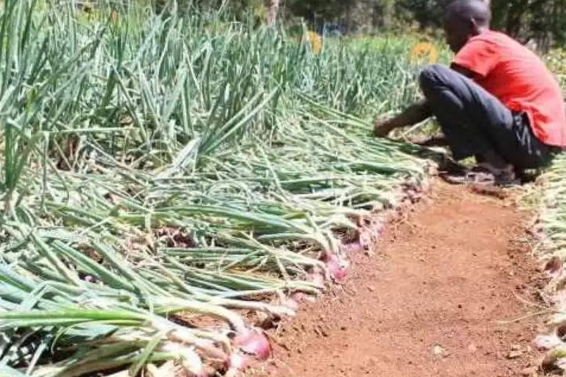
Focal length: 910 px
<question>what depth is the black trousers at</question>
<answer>338 centimeters</answer>
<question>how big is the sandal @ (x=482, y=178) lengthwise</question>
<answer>30 centimeters</answer>
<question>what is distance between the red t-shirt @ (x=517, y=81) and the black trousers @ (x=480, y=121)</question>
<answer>22 centimeters</answer>
